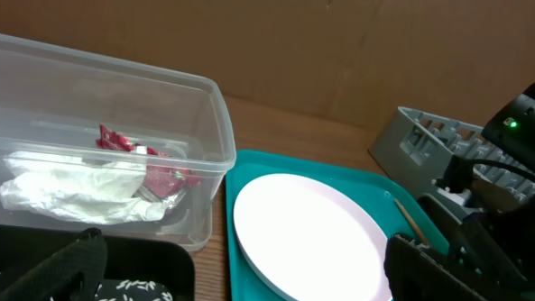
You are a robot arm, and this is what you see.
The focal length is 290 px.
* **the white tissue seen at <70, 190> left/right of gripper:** Left
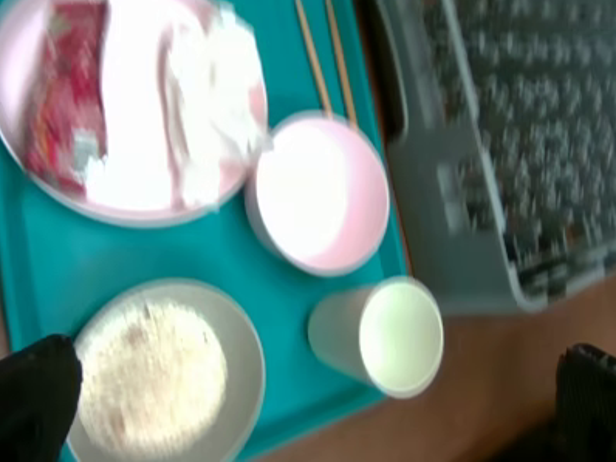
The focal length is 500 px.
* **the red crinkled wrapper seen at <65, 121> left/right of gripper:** Left
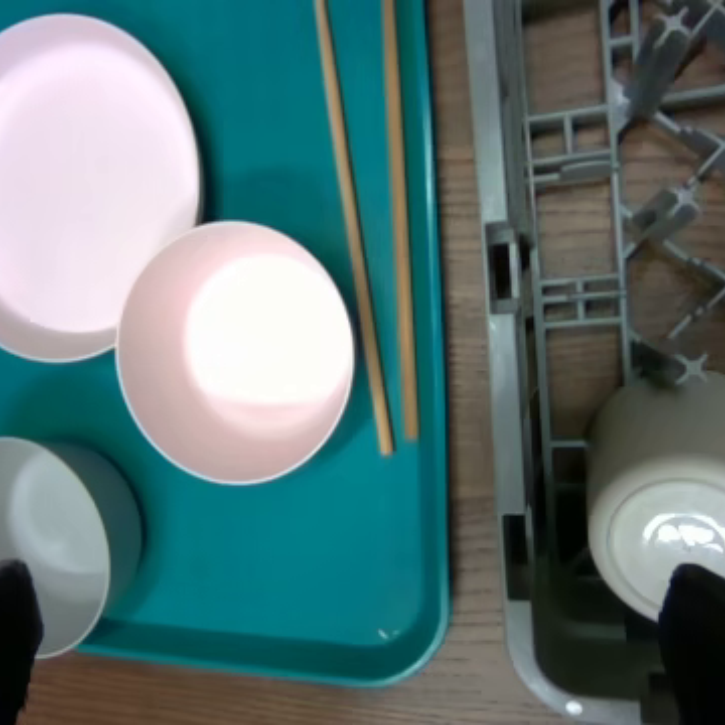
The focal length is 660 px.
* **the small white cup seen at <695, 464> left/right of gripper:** Right
